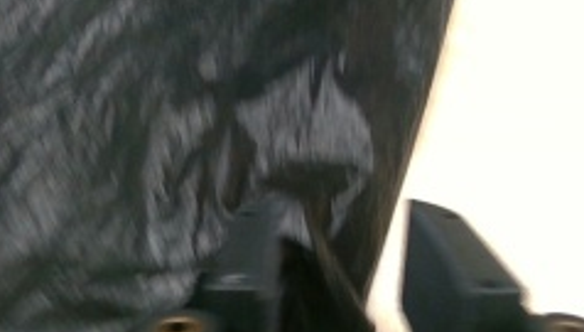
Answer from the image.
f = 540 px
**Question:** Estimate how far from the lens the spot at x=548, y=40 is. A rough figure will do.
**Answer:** Approx. 19 cm

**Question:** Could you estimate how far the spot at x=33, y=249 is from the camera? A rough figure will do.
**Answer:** Approx. 16 cm

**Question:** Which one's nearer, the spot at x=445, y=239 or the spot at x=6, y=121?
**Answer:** The spot at x=445, y=239

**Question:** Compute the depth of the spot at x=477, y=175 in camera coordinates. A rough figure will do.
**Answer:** Approx. 16 cm

